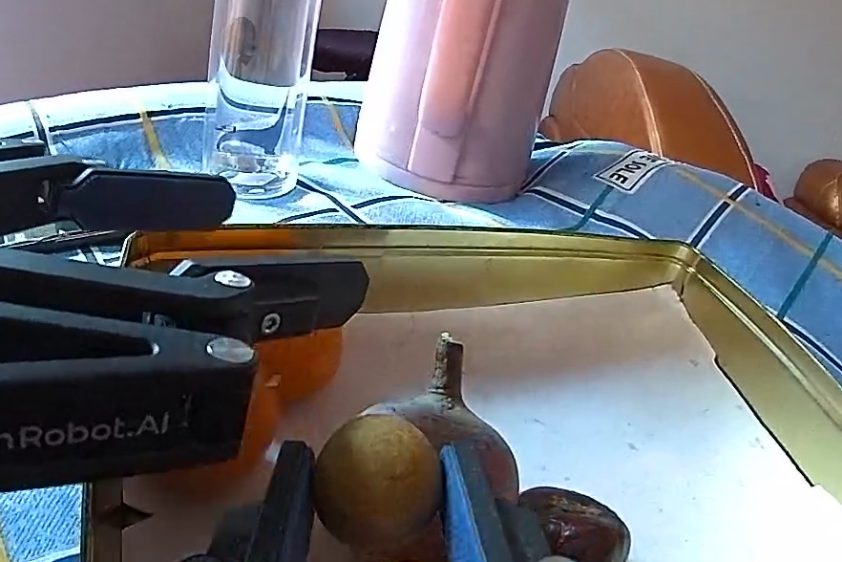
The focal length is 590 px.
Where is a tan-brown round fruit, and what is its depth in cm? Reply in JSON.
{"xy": [377, 487], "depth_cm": 10.5}
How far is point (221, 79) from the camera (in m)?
0.328
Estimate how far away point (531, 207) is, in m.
0.409
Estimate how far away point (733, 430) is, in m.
0.233
